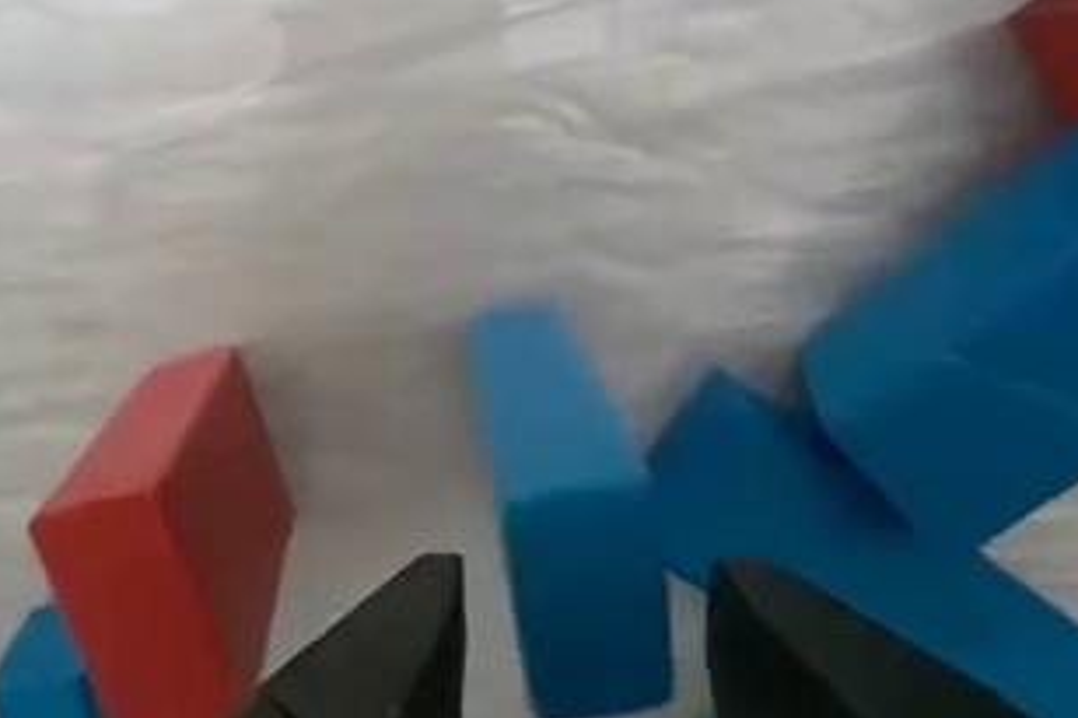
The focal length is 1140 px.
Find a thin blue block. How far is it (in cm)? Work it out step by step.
Pixel: (572, 492)
Edges: (503, 521), (651, 494)
Span in the image = sqrt((651 - 503)^2 + (521 - 494)^2) = 150 px
Physical span: about 1.5 cm
Distance from the camera = focal length * physical span / span in the image = 1140 * 1.5 / 150 = 11.4 cm
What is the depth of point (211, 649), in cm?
13.6
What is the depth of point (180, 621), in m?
0.135
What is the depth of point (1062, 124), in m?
0.172
